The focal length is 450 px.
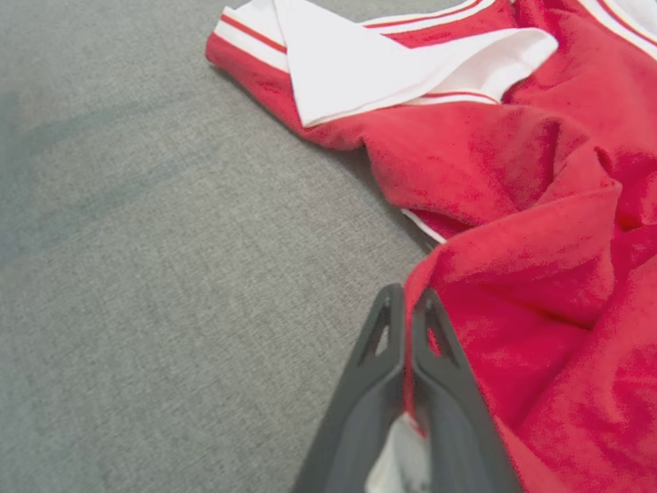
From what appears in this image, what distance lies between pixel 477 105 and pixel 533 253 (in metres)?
0.09

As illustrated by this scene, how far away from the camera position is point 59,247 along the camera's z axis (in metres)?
0.20

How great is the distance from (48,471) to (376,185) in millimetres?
157

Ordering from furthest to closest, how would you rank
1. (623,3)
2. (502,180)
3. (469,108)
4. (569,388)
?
(623,3)
(469,108)
(502,180)
(569,388)

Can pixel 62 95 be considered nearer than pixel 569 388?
No

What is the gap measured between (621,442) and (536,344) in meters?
0.04

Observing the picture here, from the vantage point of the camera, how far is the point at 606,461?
0.324ft

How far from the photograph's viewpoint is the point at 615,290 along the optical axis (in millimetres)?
123

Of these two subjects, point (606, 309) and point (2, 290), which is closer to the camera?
point (606, 309)

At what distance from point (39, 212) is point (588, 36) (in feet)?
0.90

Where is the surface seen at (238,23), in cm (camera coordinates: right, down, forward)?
(-4.6, -11.6, 24.3)

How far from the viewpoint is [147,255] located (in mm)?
191

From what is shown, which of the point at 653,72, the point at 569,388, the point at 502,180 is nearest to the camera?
the point at 569,388

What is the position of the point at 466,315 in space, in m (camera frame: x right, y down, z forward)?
(0.040, 0.020, 0.124)

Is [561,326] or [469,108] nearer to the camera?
[561,326]

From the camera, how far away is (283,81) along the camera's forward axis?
0.734 feet

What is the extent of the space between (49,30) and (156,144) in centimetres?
15.5

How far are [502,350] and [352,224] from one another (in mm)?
84

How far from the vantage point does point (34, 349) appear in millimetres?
175

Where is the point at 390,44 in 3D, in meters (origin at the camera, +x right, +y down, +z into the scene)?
(0.033, -0.105, 0.233)

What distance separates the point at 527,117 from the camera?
0.16 meters

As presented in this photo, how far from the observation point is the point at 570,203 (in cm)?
11.1

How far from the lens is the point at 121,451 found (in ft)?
0.48
